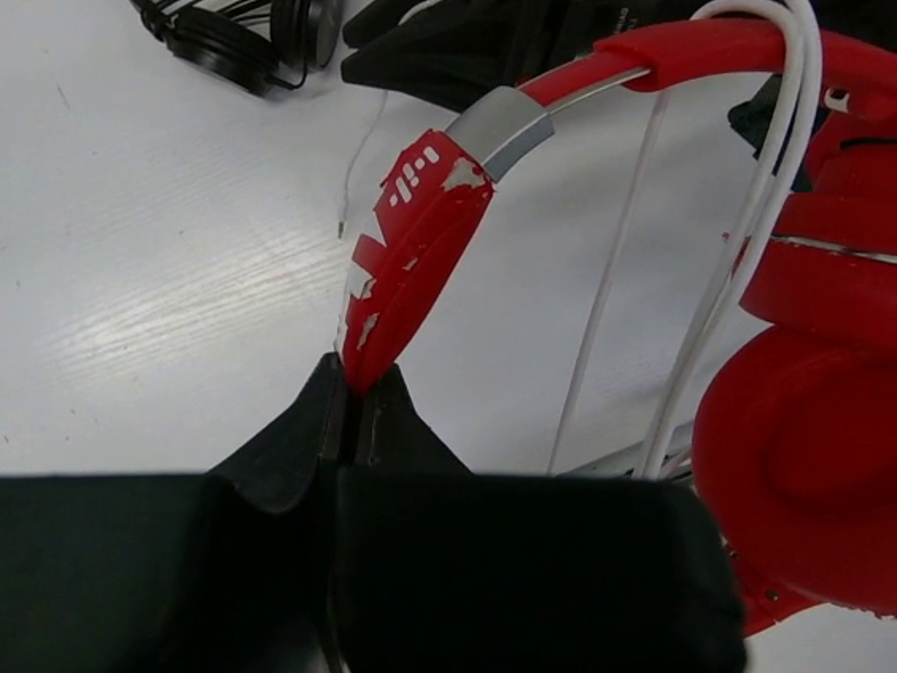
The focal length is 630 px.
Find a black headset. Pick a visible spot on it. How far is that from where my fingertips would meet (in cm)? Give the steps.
Where the fingertips would meet: at (362, 370), depth ≈ 14.9 cm
Black headset: at (304, 3), depth ≈ 37.1 cm
Ahead = object depth - fingertip depth = 37.1 - 14.9 = 22.2 cm
Right of the fingertips ≈ -4.4 cm
Down from the fingertips ≈ -19.3 cm
Distance = √(ahead² + right² + down²) = √(22.2² + (-4.4)² + (-19.3)²) = 29.7 cm
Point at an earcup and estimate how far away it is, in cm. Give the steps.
Location: (205, 38)
Opposite edges: (175, 23), (273, 72)
Span in pixels = √((273 - 175)² + (72 - 23)²) = 110 px
Physical span ≈ 6.3 cm
Depth = focal length · physical span / span in pixels = 630 · 6.3 / 110 = 36.1 cm
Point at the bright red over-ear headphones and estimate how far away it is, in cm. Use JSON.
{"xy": [796, 425], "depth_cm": 17.4}
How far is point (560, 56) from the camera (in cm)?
25.8
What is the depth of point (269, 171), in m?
0.436
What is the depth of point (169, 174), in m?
0.433
